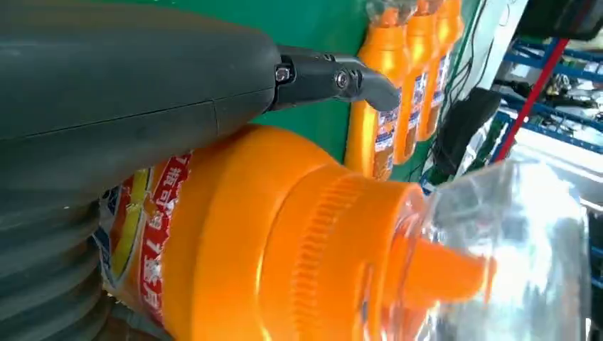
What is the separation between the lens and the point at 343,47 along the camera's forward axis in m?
0.413

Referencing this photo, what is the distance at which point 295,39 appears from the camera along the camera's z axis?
1.133ft

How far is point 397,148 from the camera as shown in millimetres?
549

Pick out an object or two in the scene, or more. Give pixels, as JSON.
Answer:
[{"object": "bottle", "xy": [270, 234]}]

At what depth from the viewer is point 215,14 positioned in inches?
10.36
